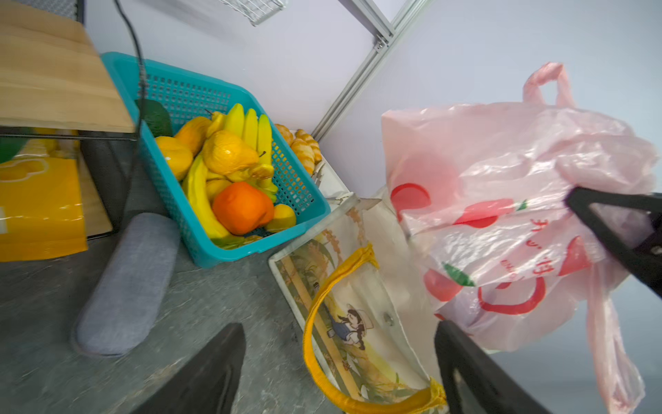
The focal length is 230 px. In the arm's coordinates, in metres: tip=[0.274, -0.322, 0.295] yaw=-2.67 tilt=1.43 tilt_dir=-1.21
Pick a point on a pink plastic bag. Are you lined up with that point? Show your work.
Pink plastic bag: pixel (486, 167)
Going straight down, the gripper lands: below the image
Offset right in the image ≈ 0.098 m
Offset up in the image ≈ 0.126 m
Image right, in the arm's axes = (cos(yaw), sin(yaw)) = (cos(-2.67), sin(-2.67)) = (-0.891, -0.454)
Image up, in the arm's axes = (-sin(yaw), cos(yaw)) = (0.454, -0.891)
Move = offset right · image right + offset up · image up = 0.098 · (-0.891, -0.454) + 0.126 · (0.454, -0.891) = (-0.030, -0.157) m
New position = tip + move = (0.274, -0.322) + (-0.030, -0.157) = (0.244, -0.479) m
Distance to move = √((-0.030)² + (-0.157)²) = 0.160 m
Lined up (within 0.02 m)? 0.160 ≥ 0.02, so no
